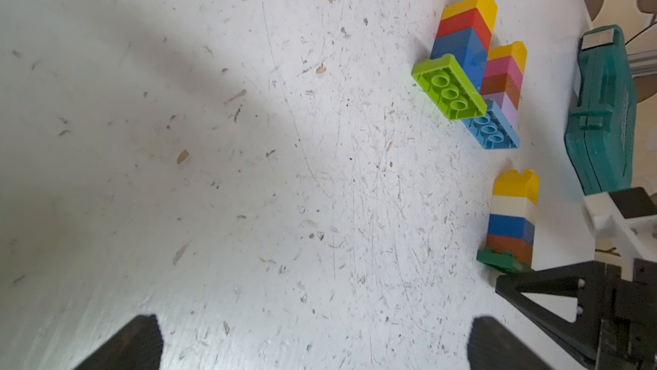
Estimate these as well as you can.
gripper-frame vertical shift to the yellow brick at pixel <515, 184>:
8.6 cm down
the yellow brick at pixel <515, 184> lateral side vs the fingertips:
Right
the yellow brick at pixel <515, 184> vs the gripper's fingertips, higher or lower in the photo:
Higher
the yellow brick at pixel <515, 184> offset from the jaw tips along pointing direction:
21.2 cm
